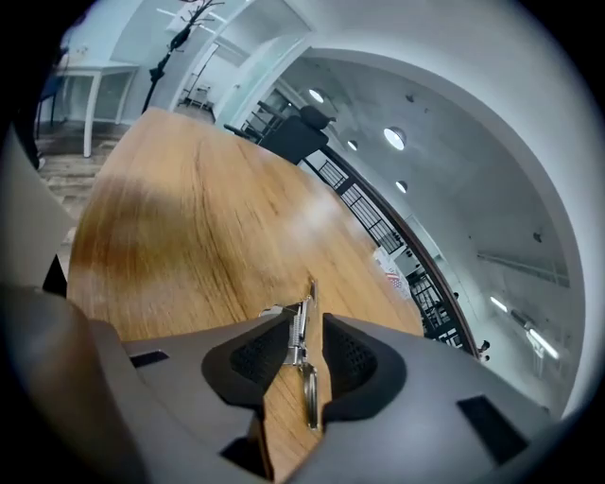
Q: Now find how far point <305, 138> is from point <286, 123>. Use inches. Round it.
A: 13 inches
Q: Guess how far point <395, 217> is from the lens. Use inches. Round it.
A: 34 inches
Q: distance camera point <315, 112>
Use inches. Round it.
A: 39 inches
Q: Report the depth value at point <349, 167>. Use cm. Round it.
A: 104 centimeters
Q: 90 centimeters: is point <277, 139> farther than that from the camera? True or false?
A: true
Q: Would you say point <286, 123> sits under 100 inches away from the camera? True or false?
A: true
